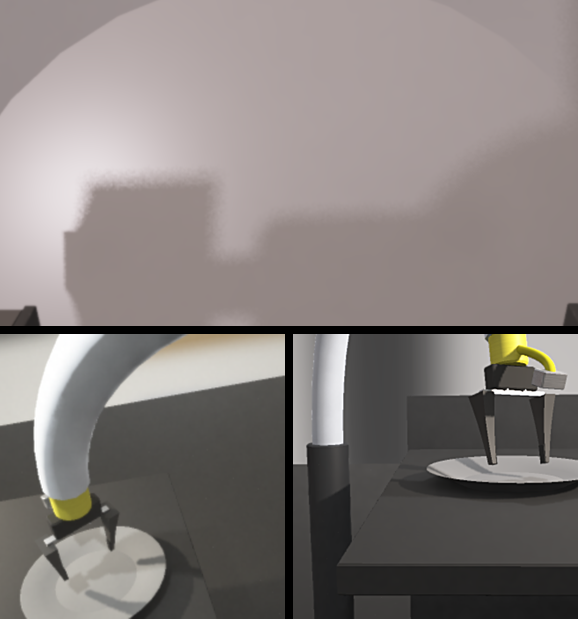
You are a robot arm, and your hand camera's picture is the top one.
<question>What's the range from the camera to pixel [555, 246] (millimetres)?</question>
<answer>147 millimetres.</answer>
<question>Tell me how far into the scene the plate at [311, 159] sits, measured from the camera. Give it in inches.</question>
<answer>5.5 inches.</answer>
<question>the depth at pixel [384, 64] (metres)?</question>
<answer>0.138 metres.</answer>
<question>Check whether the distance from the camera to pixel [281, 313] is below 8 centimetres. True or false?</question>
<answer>False.</answer>
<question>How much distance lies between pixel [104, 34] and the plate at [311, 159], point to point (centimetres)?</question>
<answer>4.7 centimetres.</answer>
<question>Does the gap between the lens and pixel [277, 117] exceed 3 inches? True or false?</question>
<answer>True.</answer>
